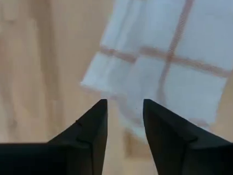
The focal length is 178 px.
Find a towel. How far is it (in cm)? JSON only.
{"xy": [181, 49], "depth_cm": 16.8}
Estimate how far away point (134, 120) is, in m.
0.194
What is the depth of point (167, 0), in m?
0.162
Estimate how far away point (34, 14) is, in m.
0.198
